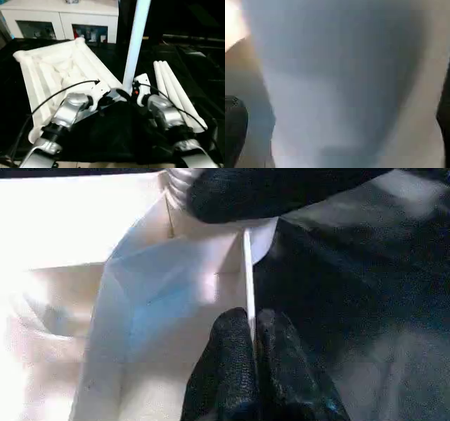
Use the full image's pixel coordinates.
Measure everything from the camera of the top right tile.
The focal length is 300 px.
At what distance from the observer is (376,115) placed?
0.065 metres

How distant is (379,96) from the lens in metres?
0.062

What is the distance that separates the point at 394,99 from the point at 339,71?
0.014 meters

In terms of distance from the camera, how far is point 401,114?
0.218ft

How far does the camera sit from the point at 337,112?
6.4 cm

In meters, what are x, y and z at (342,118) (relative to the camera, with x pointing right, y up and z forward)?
(0.001, -0.008, 0.065)

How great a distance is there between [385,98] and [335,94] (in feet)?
0.033

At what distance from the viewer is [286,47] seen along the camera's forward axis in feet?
0.189

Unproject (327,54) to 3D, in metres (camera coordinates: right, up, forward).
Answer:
(-0.002, 0.005, 0.055)

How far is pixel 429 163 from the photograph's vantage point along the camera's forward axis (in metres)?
0.082

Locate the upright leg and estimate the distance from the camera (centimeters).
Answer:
[351,53], 5.5 centimeters

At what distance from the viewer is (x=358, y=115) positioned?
0.211 ft

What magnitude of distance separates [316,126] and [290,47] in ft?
0.067

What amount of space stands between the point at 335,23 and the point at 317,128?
2.7cm

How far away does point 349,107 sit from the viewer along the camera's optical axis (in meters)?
0.063
